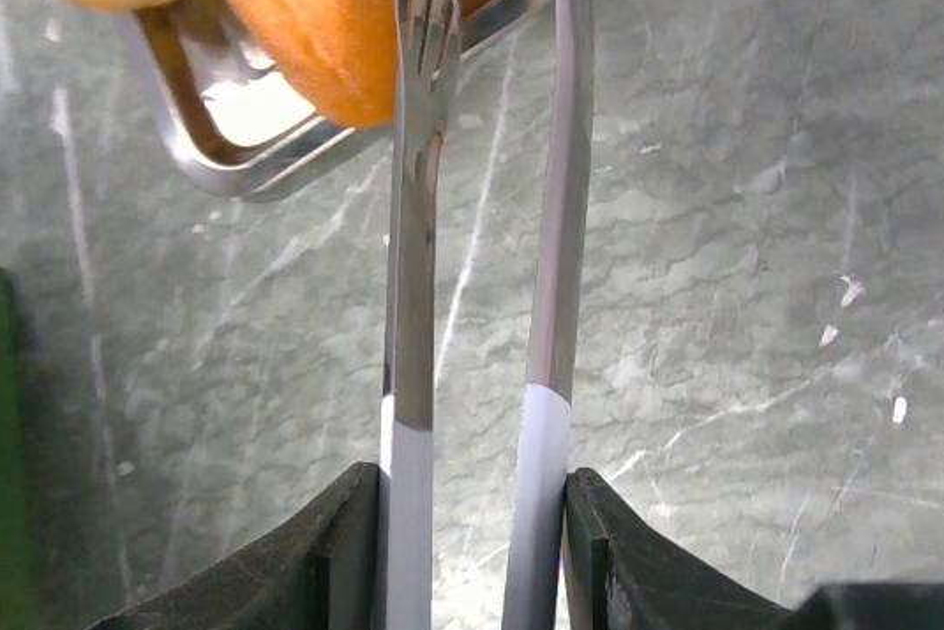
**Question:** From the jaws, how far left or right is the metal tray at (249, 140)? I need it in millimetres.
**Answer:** 98mm to the left

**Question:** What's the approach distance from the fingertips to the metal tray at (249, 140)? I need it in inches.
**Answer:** 8in

